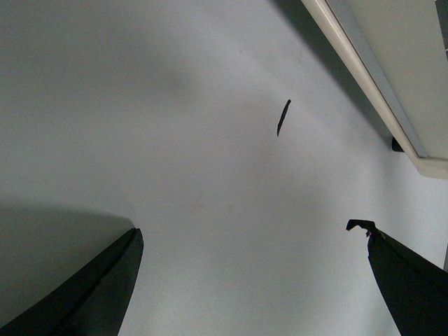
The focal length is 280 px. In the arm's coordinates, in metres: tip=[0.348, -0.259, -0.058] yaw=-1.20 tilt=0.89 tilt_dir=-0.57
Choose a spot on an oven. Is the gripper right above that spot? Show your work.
Oven: at (392, 62)
Going straight down, the gripper lands at: (197, 217)
Error right in the image ≈ 0.087 m
Error up in the image ≈ 0.079 m
Image right, in the arm's axes = (cos(yaw), sin(yaw)) = (cos(-1.20), sin(-1.20)) = (0.362, -0.932)
Image up, in the arm's axes = (-sin(yaw), cos(yaw)) = (0.932, 0.362)
Move = error right × image right + error up × image up = 0.087 × (0.362, -0.932) + 0.079 × (0.932, 0.362) = (0.105, -0.052) m
Target = tip + move = (0.348, -0.259) + (0.105, -0.052) = (0.453, -0.311) m
Length of the move = √(0.105² + (-0.052)²) = 0.117 m
Lined up (within 0.02 m)? 0.117 ≥ 0.02, so no
